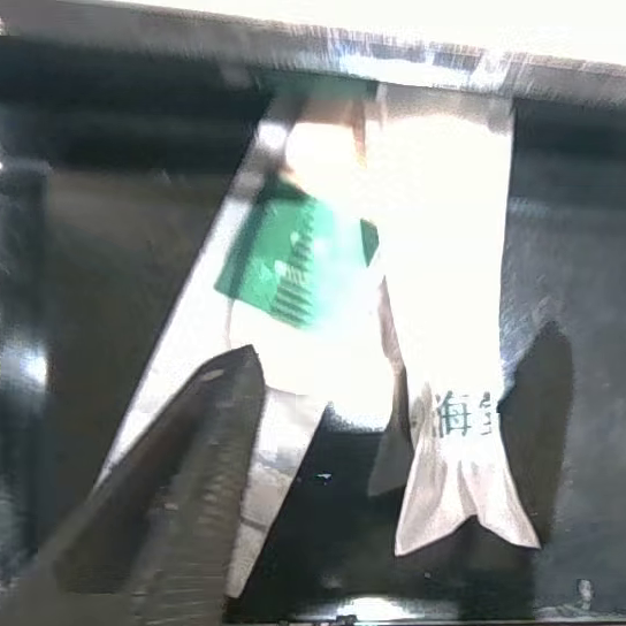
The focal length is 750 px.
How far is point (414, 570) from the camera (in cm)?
18.4
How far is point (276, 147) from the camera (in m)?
0.163
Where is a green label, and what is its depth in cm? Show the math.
Location: (304, 246)
Opposite edges: (240, 230), (351, 286)
Span in the image = √((351 - 240)² + (286 - 230)²) = 124 px
True span ≈ 2.7 cm
Distance from the camera = focal length · true span / span in the image = 750 · 2.7 / 124 = 16.3 cm
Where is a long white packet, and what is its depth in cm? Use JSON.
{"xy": [442, 137], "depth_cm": 15.8}
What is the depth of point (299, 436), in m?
0.172
